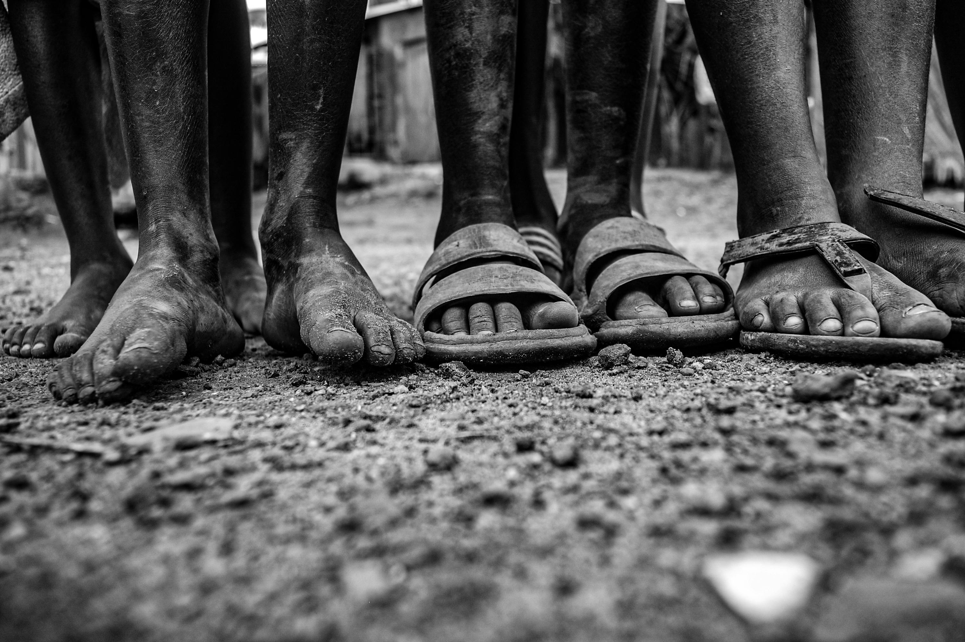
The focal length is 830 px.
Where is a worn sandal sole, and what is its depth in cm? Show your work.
Pixel: (842, 348)
Edges: (740, 342), (941, 351)
Apparent span = sqrt((941 - 740)^2 + (351 - 342)^2) = 201 px
Actual span: about 8.8 cm
Depth = focal length * actual span / apparent span = 830 * 8.8 / 201 = 36.3 cm
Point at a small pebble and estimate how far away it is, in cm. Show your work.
Pixel: (763, 583)
Edges: (704, 575), (814, 588)
Apparent span = sqrt((814 - 704)^2 + (588 - 575)^2) = 111 px
Actual span: about 2.9 cm
Depth = focal length * actual span / apparent span = 830 * 2.9 / 111 = 21.7 cm
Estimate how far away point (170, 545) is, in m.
0.24
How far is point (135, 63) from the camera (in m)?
0.41
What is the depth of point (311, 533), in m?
0.24
